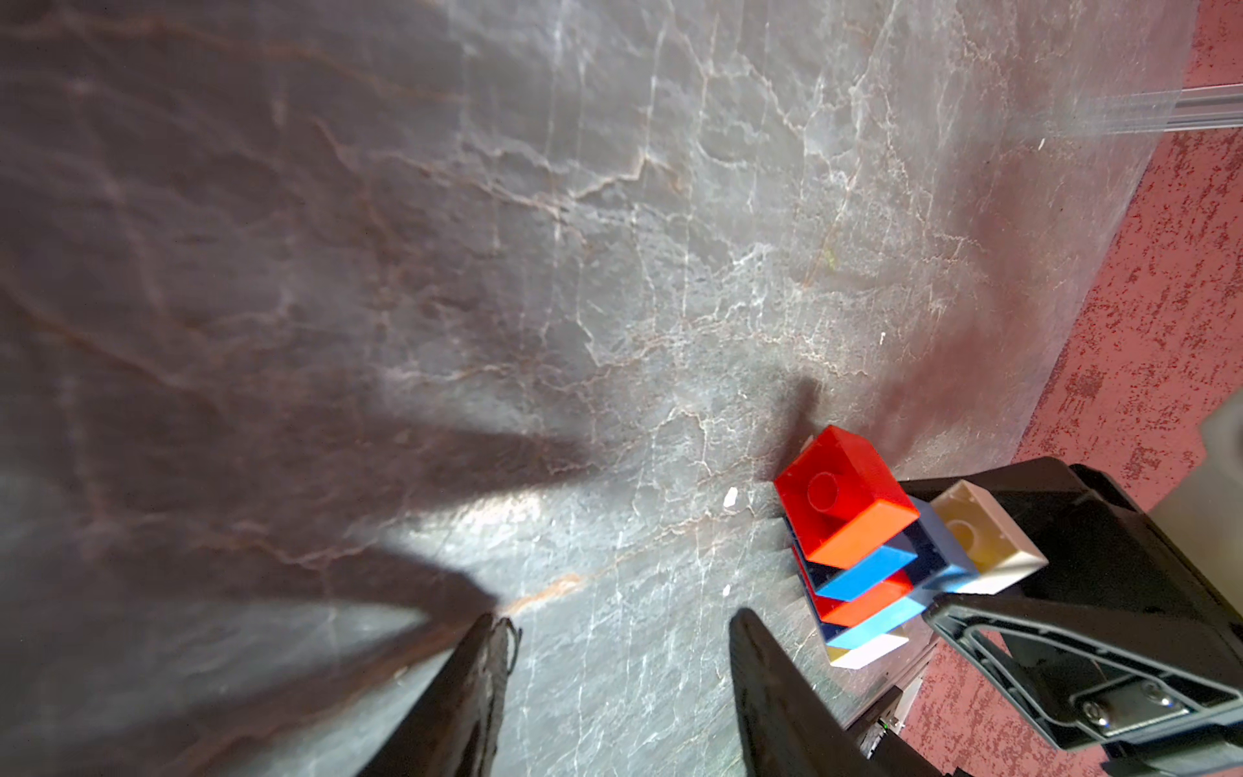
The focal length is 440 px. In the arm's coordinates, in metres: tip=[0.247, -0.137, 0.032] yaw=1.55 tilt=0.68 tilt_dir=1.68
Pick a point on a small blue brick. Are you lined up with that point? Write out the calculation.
Small blue brick: at (839, 584)
Going straight down, the gripper lands at: (564, 572)
Offset right in the image ≈ 0.093 m
Offset up in the image ≈ -0.037 m
Image right, in the arm's axes = (cos(yaw), sin(yaw)) = (cos(1.55), sin(1.55)) = (0.021, 1.000)
Image up, in the arm's axes = (-sin(yaw), cos(yaw)) = (-1.000, 0.021)
Move = offset right × image right + offset up × image up = 0.093 × (0.021, 1.000) + (-0.037) × (-1.000, 0.021) = (0.039, 0.092) m
Target = tip + move = (0.247, -0.137) + (0.039, 0.092) = (0.286, -0.045) m
Distance to move = √(0.039² + 0.092²) = 0.100 m
Lined up (within 0.02 m)? 0.100 ≥ 0.02, so no
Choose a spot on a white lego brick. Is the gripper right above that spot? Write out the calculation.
White lego brick: at (848, 659)
Going straight down, the gripper lands at: (564, 572)
Offset right in the image ≈ 0.115 m
Offset up in the image ≈ -0.088 m
Image right, in the arm's axes = (cos(yaw), sin(yaw)) = (cos(1.55), sin(1.55)) = (0.021, 1.000)
Image up, in the arm's axes = (-sin(yaw), cos(yaw)) = (-1.000, 0.021)
Move = offset right × image right + offset up × image up = 0.115 × (0.021, 1.000) + (-0.088) × (-1.000, 0.021) = (0.090, 0.113) m
Target = tip + move = (0.247, -0.137) + (0.090, 0.113) = (0.337, -0.024) m
Distance to move = √(0.090² + 0.113²) = 0.144 m
Lined up (within 0.02 m)? 0.144 ≥ 0.02, so no
